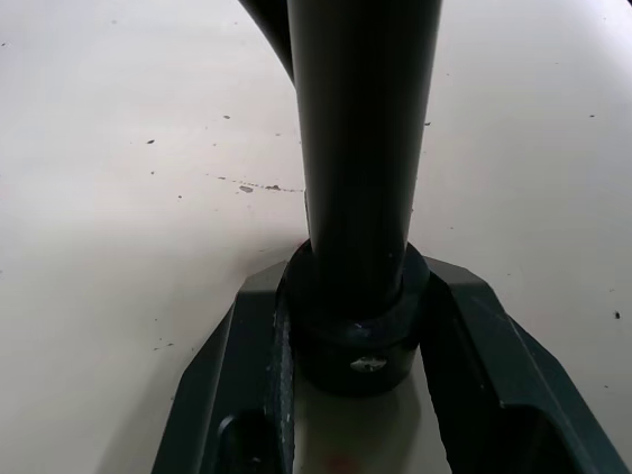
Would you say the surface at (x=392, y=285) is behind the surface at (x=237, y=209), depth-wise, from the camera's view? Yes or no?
no
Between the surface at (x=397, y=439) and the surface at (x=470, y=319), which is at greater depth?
The surface at (x=397, y=439), it's more distant.
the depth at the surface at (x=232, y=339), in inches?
The camera is 2.6 inches from the surface at (x=232, y=339).
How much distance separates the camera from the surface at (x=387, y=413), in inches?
The surface at (x=387, y=413) sits about 3.6 inches away.
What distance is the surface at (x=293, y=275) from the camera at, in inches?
Roughly 3.2 inches from the viewpoint.
